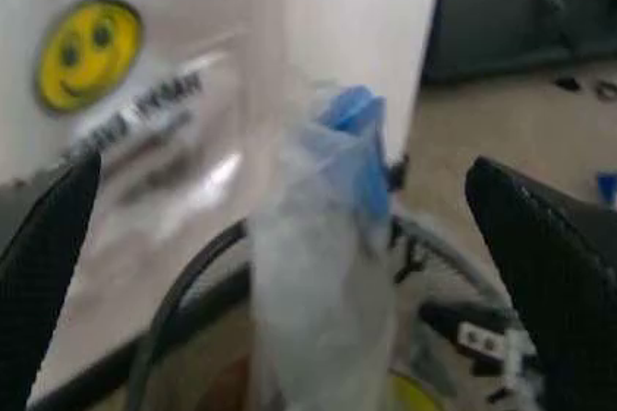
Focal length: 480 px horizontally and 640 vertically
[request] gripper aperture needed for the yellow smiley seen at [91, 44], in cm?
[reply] Probably around 7.2 centimetres.
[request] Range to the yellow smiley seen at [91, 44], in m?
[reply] 0.387 metres or so.
